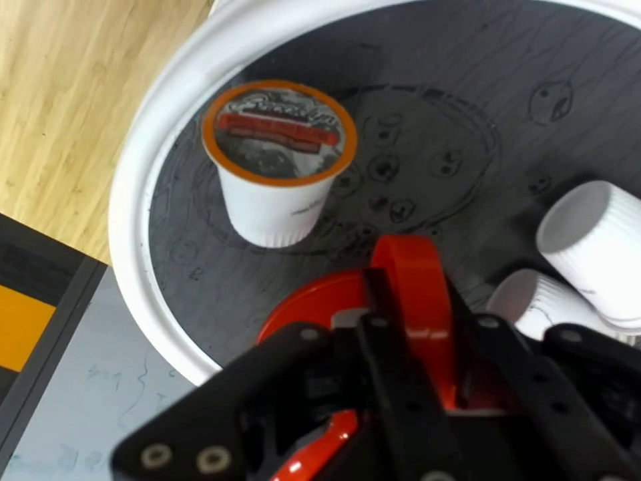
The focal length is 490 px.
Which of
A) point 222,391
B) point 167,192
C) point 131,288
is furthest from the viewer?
point 131,288

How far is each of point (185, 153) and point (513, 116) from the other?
0.12 metres

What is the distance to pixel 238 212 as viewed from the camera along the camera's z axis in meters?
0.16

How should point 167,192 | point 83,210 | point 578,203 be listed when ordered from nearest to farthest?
point 578,203 < point 167,192 < point 83,210

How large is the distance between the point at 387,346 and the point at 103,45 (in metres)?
0.33

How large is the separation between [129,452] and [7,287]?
2012 millimetres

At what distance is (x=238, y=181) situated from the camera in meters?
0.14

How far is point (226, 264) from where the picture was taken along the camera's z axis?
0.769ft

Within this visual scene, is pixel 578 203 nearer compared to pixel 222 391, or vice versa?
pixel 222 391

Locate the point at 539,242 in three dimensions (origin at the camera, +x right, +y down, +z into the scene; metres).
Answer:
(0.087, 0.001, 0.195)

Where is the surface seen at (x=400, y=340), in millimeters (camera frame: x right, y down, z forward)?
(19, 24, 118)

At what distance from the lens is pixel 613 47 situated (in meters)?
0.15

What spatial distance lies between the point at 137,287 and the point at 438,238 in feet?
0.48

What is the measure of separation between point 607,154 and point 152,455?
0.18 m

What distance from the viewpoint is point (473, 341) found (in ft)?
0.39

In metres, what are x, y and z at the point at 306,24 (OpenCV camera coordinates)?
(-0.004, -0.065, 0.148)

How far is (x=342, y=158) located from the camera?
14.8 centimetres

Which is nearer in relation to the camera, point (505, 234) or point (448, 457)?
point (448, 457)

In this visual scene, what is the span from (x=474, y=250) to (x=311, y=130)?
0.340 feet

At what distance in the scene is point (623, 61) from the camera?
0.15 meters

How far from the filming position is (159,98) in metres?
0.17

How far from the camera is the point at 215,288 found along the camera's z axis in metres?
0.25

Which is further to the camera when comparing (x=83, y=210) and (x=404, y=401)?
(x=83, y=210)
